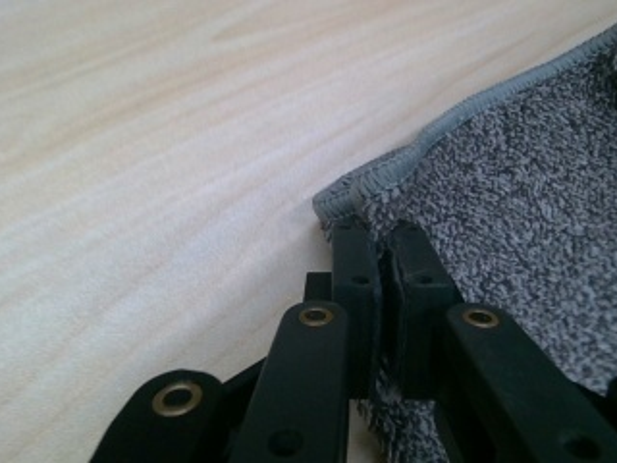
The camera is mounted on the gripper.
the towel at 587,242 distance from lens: 0.117 m
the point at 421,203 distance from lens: 0.115 m
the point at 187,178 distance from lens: 0.132 m
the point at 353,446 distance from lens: 0.088 m
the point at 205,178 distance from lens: 0.132 m
